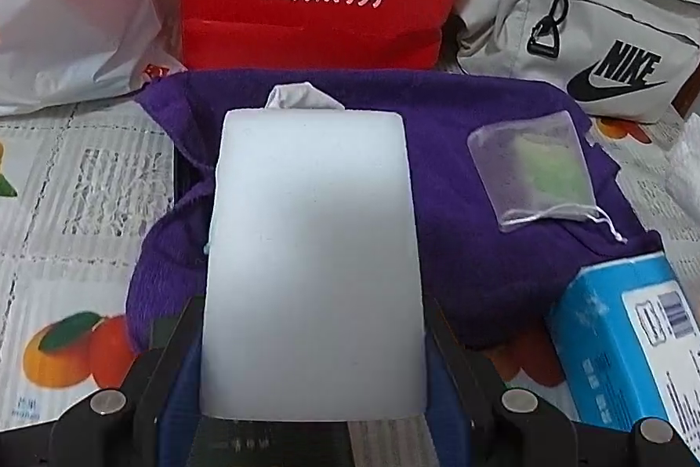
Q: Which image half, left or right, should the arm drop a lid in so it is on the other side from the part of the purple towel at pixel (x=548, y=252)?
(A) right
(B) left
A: B
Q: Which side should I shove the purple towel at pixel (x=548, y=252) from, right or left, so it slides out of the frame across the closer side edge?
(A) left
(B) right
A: A
